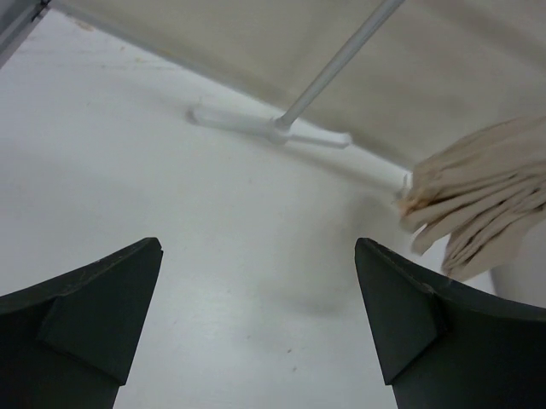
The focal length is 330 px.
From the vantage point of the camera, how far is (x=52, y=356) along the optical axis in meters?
0.075

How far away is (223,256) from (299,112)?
310 millimetres

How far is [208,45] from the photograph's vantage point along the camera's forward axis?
25.38 inches

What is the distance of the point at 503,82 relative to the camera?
0.633 metres

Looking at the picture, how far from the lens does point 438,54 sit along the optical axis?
23.81 inches

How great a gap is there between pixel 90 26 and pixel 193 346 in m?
0.584

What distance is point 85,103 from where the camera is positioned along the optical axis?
1.739 feet

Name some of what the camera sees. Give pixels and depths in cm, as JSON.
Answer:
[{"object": "trousers", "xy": [486, 200], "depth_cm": 46.1}]

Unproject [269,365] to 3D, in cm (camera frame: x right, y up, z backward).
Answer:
(-0.9, -22.9, -48.5)

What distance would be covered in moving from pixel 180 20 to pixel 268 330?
0.565 m

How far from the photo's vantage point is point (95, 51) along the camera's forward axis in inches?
22.85

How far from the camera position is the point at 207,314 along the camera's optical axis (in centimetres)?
47.7

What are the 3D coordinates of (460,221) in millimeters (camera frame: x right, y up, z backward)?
(268, -18, -481)

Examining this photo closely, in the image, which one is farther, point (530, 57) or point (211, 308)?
point (530, 57)

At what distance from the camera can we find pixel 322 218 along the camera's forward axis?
25.74 inches

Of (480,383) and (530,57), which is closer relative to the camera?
(480,383)

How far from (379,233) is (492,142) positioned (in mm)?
296

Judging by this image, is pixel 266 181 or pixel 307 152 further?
pixel 307 152
